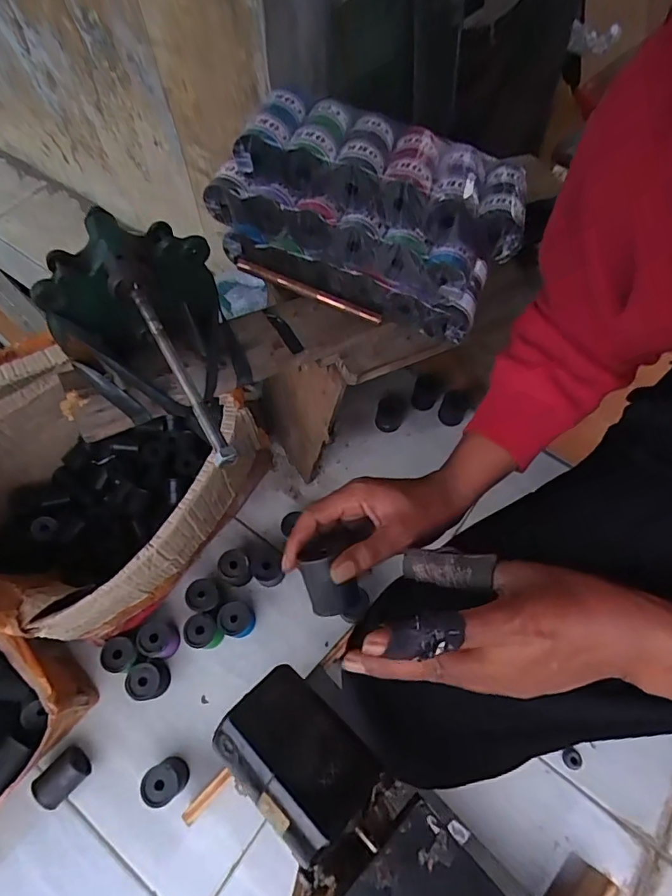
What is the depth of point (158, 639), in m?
0.627
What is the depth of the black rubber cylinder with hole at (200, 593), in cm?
67.5
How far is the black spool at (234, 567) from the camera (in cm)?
69.0
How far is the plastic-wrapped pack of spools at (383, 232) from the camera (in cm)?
46.4
